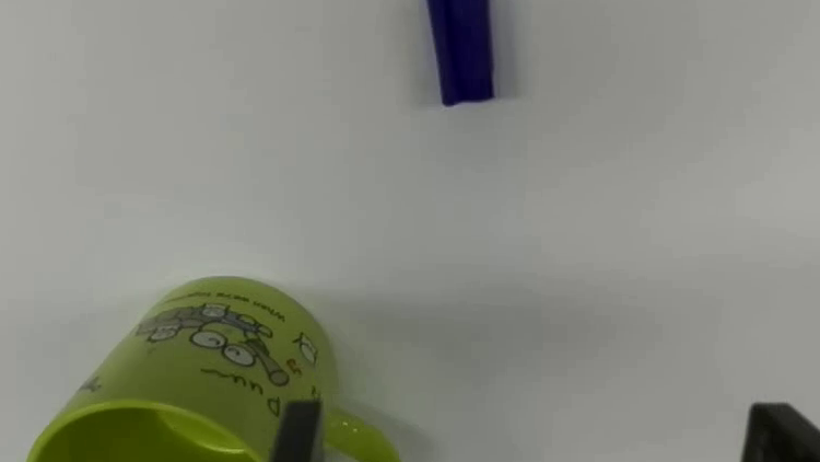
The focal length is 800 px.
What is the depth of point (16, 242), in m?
0.324
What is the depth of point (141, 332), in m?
0.279
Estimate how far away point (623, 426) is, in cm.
34.3
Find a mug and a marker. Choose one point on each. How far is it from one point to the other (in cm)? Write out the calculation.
Mug: pixel (209, 349), depth: about 26.1 cm
Marker: pixel (463, 41), depth: about 26.7 cm
Gap across the image: about 13.2 cm
Depth gap = 26.7 - 26.1 = 0.6 cm
Distance = sqrt(gap across the image^2 + depth gap^2) = sqrt(13.2^2 + 0.6^2) = 13.2 cm
